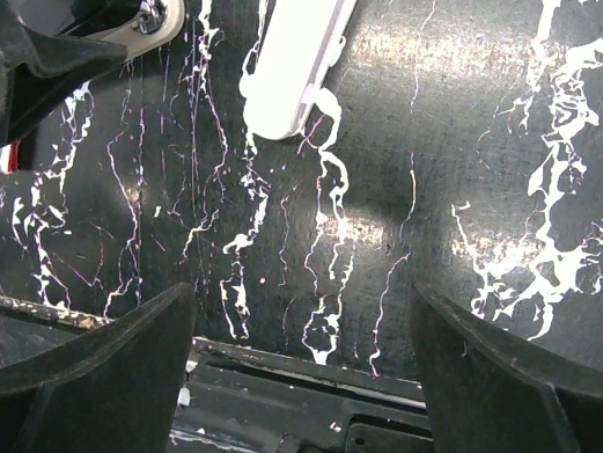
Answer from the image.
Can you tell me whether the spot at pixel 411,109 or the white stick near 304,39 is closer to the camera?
That would be the white stick near 304,39.
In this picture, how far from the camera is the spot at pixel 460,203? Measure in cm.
26.6 centimeters or so.
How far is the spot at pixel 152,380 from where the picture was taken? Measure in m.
Close to 0.109 meters.
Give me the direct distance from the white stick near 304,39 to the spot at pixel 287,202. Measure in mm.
101 millimeters or so.
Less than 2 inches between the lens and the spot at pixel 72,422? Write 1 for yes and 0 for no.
0
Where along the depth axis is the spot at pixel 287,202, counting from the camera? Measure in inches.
11.4 inches, roughly.
